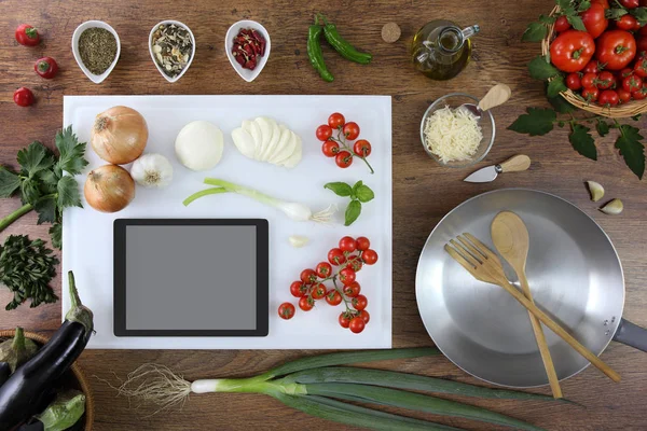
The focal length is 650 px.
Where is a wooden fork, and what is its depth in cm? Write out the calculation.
Position in the image: (496, 275)
Endpoints: (451, 240), (619, 380)
Size in the image = √((619 − 451)² + (380 − 240)²) = 219 px
Actual size ≈ 33.0 cm
Depth = focal length × actual size ÷ size in the image = 650 × 33.0 ÷ 219 = 97.9 cm
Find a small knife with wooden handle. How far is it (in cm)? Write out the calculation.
Position in the image: (500, 168)
Endpoints: (463, 180), (530, 160)
Size in the image = √((530 − 463)² + (180 − 160)²) = 70 px
Actual size ≈ 10.8 cm
Depth = focal length × actual size ÷ size in the image = 650 × 10.8 ÷ 70 = 100.3 cm
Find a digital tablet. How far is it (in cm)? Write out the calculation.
Position in the image: (191, 277)
Endpoints: (114, 276), (267, 278)
Size in the image = √((267 − 114)² + (278 − 276)²) = 153 px
Actual size ≈ 23.2 cm
Depth = focal length × actual size ÷ size in the image = 650 × 23.2 ÷ 153 = 98.6 cm
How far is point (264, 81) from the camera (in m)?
1.017
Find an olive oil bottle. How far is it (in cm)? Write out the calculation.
Position in the image: (442, 49)
Endpoints: (415, 66), (478, 26)
Size in the image = √((478 − 415)² + (66 − 26)²) = 75 px
Actual size ≈ 11.0 cm
Depth = focal length × actual size ÷ size in the image = 650 × 11.0 ÷ 75 = 95.3 cm
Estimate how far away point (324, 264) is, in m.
0.980
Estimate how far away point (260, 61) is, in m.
0.990
